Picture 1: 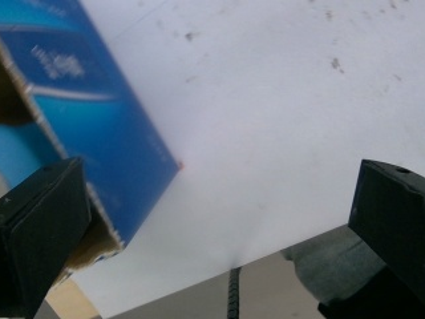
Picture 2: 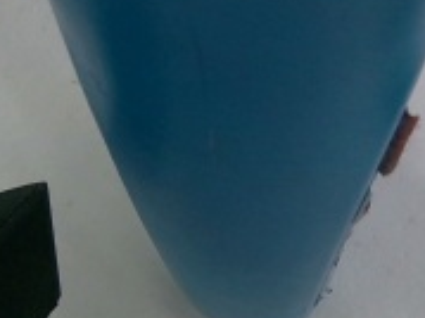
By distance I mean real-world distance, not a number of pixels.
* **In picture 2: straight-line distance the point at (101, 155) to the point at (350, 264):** 3.9 inches
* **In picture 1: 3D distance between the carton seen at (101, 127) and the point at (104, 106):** 1.0 inches
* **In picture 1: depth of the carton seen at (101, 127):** 8.2 inches
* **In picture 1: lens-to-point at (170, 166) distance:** 11.9 inches
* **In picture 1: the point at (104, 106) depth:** 8.8 inches
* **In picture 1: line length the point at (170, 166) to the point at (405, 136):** 9.3 inches
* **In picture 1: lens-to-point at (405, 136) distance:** 11.8 inches
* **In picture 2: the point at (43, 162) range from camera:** 7.7 inches
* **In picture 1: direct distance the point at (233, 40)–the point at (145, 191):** 6.7 inches
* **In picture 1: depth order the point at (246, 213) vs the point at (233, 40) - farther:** the point at (246, 213)
